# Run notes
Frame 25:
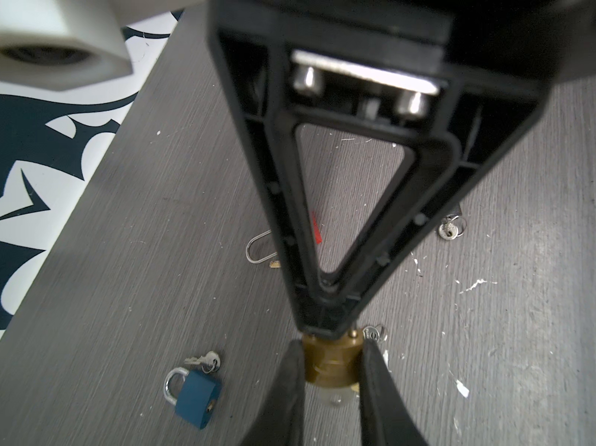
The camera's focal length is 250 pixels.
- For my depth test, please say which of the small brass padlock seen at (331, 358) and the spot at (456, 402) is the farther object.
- the spot at (456, 402)
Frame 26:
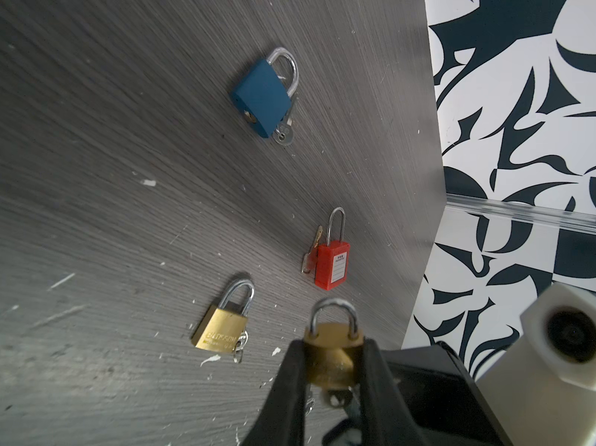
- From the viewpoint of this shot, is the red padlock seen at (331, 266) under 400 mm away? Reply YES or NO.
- YES
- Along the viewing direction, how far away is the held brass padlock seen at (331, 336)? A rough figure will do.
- around 88 mm
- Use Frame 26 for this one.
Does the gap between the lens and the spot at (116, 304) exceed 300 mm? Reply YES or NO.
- NO
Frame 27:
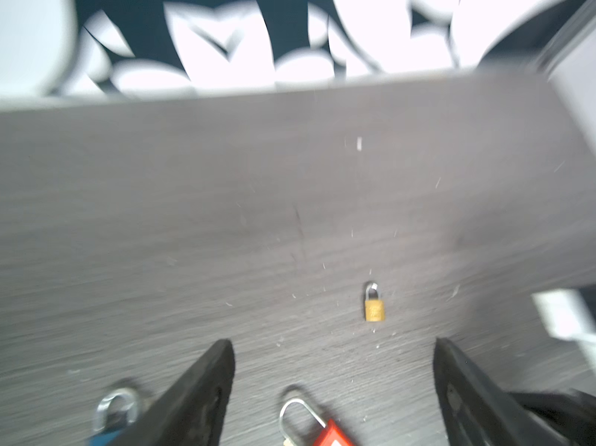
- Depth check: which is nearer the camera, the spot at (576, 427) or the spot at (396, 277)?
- the spot at (576, 427)
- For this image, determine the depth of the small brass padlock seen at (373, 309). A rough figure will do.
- around 262 mm
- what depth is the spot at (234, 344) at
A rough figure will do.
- around 264 mm
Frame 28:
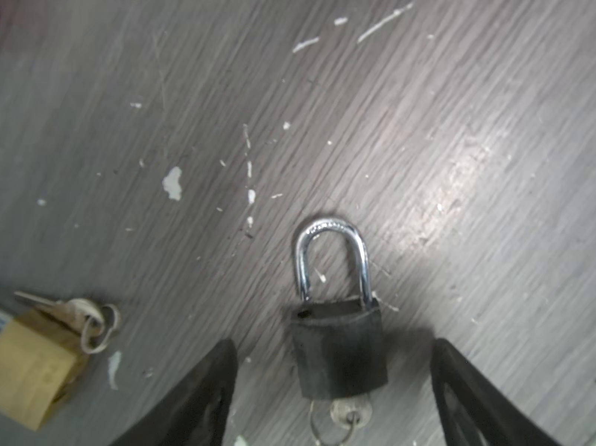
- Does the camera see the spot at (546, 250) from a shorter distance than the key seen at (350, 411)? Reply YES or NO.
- YES
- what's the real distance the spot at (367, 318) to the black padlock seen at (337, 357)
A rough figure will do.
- around 16 mm
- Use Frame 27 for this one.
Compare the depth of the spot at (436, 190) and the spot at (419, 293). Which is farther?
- the spot at (436, 190)
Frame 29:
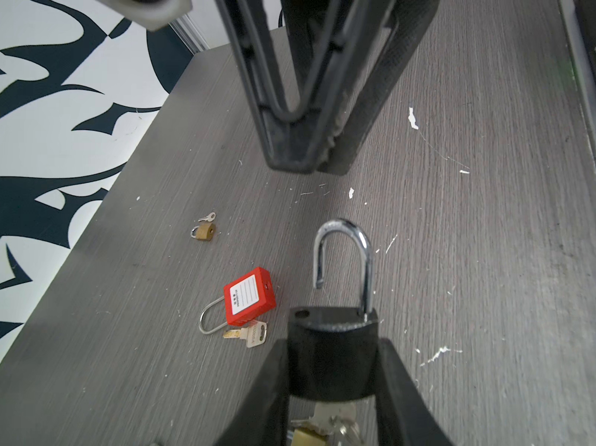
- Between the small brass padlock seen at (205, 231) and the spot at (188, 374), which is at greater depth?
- the small brass padlock seen at (205, 231)
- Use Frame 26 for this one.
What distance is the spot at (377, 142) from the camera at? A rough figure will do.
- around 341 mm
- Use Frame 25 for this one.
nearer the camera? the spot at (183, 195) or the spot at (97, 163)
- the spot at (183, 195)
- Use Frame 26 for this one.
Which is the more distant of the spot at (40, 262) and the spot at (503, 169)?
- the spot at (503, 169)
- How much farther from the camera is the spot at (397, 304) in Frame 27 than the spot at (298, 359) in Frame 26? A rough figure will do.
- 190 mm
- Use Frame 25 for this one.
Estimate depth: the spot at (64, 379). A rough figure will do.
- around 360 mm
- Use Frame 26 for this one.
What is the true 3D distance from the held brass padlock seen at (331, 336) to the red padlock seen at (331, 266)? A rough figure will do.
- around 189 mm
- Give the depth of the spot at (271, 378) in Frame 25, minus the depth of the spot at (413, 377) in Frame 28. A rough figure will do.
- 157 mm
